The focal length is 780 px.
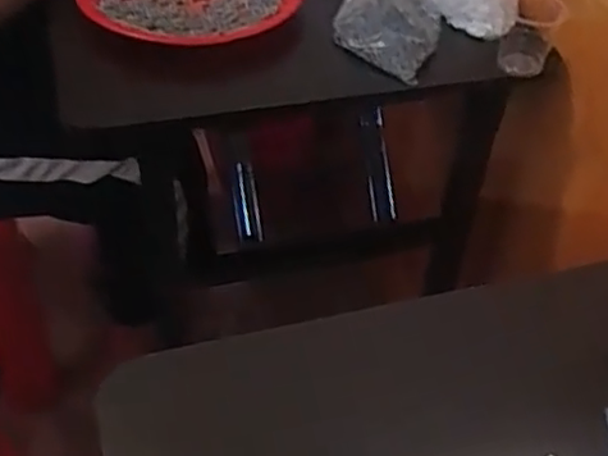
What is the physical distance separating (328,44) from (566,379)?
0.429 metres

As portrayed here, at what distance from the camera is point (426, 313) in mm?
539

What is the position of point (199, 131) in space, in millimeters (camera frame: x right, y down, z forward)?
(-127, -118, 946)

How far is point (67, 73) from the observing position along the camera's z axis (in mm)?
888

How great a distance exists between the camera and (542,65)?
2.547 ft

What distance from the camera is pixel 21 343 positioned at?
1382 millimetres

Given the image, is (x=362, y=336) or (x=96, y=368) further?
(x=96, y=368)

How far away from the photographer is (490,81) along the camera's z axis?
0.809 m

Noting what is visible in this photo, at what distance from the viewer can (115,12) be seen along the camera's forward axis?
32.92 inches

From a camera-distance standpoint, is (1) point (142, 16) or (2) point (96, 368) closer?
(1) point (142, 16)

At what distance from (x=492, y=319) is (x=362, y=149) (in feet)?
1.322

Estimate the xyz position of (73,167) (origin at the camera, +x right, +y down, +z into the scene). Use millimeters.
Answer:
(-303, -80, 1030)

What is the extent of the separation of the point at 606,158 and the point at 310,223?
1.335ft

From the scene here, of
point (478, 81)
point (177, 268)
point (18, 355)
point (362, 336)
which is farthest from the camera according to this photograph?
point (18, 355)

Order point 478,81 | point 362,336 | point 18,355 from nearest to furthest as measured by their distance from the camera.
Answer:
point 362,336 → point 478,81 → point 18,355

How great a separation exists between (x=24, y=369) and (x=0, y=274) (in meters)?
0.232

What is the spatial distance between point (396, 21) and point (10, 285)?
2.691 feet

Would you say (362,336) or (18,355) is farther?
(18,355)

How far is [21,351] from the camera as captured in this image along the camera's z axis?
139.7 centimetres

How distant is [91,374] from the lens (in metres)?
1.423

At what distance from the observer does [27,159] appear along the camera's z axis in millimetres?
986

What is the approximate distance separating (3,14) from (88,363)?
28.89 inches

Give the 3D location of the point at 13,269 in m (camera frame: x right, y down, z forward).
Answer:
(-0.467, 0.067, 1.264)
